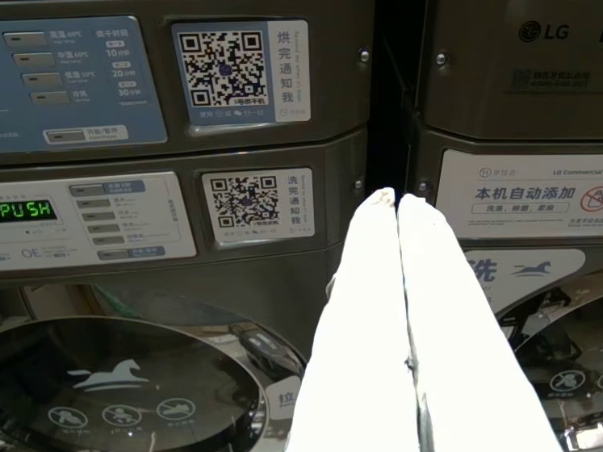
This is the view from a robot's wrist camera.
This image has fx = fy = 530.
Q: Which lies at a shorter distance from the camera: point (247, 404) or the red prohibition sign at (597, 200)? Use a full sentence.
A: Weighing point (247, 404) against the red prohibition sign at (597, 200) for camera distance, the nearer is the red prohibition sign at (597, 200).
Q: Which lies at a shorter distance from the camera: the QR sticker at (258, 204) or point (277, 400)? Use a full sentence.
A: Weighing the QR sticker at (258, 204) against point (277, 400) for camera distance, the nearer is the QR sticker at (258, 204).
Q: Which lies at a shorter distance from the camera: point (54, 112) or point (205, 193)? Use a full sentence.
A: Weighing point (54, 112) against point (205, 193) for camera distance, the nearer is point (54, 112).
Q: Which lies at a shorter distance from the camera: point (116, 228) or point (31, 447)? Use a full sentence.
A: Weighing point (116, 228) against point (31, 447) for camera distance, the nearer is point (116, 228).
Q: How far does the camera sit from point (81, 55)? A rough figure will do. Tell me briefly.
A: Point (81, 55) sits 41 centimetres from the camera.
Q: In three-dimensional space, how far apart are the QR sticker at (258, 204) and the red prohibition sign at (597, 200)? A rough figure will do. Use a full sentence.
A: Taking depth into account, the QR sticker at (258, 204) and the red prohibition sign at (597, 200) are 35 centimetres apart.
